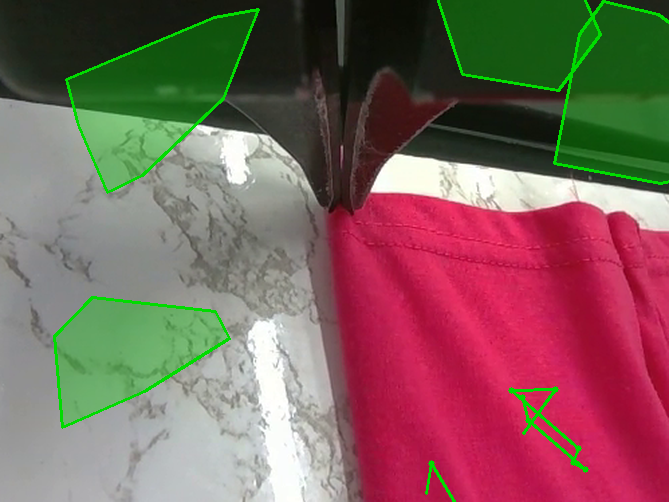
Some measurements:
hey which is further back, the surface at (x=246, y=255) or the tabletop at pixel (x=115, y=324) surface at (x=246, y=255)
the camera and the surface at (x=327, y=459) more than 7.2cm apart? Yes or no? yes
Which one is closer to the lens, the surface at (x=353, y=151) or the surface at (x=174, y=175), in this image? surface at (x=353, y=151)
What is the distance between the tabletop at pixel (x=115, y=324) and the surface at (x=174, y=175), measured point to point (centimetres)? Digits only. 4.4
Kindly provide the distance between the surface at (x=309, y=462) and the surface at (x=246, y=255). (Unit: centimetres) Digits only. 5.3
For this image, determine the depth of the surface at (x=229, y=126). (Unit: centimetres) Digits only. 15.5
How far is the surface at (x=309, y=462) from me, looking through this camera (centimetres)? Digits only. 11.5
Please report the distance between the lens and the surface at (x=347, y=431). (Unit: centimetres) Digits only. 12.3
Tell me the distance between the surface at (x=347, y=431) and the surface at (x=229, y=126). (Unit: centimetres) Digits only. 9.2
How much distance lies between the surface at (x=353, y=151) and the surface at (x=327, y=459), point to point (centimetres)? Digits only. 6.8
